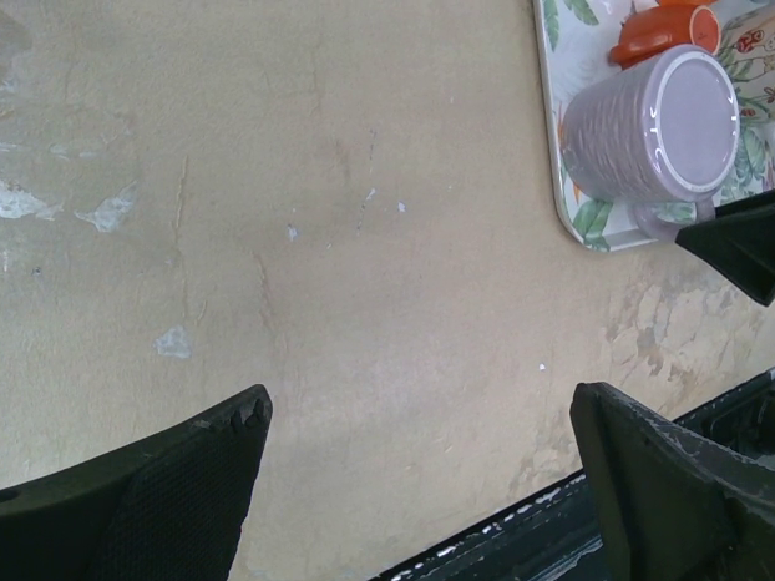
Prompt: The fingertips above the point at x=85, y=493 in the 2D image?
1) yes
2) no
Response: 1

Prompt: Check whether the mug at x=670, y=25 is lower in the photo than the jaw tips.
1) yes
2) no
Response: 2

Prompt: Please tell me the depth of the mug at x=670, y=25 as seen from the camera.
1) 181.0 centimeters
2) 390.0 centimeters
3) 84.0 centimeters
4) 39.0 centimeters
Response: 4

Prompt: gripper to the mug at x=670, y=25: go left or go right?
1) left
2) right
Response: 2

